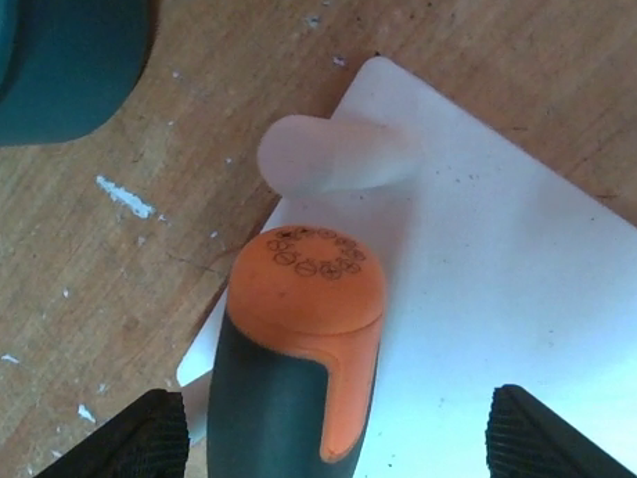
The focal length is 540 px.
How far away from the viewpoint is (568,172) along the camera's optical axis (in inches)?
5.34

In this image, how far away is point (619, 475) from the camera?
0.202 ft

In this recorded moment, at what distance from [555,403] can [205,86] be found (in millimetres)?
138

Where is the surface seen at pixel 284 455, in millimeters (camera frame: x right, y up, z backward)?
(-7, -44, -111)

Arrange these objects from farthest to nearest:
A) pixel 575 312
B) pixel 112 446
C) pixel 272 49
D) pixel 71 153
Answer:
pixel 71 153 > pixel 272 49 > pixel 575 312 > pixel 112 446

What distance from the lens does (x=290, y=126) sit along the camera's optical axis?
0.083 metres

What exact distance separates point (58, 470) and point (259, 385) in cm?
4.5

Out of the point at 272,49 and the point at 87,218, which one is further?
the point at 87,218

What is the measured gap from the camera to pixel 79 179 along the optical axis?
0.201 m

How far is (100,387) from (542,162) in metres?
0.179

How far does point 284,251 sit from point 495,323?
0.060 m

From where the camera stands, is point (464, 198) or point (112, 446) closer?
point (112, 446)

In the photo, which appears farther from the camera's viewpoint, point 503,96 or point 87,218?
point 87,218

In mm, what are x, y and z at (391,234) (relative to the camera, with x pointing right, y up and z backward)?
(19, 1, -140)

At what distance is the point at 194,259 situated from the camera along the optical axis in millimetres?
186

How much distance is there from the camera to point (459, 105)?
5.14 inches

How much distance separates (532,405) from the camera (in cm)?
8.1

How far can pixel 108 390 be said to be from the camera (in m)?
0.210

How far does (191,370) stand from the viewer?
17.2cm

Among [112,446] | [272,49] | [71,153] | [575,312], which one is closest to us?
[112,446]

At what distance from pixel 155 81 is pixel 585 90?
0.436 ft

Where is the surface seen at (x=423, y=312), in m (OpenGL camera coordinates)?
(0.027, -0.019, -0.140)

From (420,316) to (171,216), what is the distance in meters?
0.095
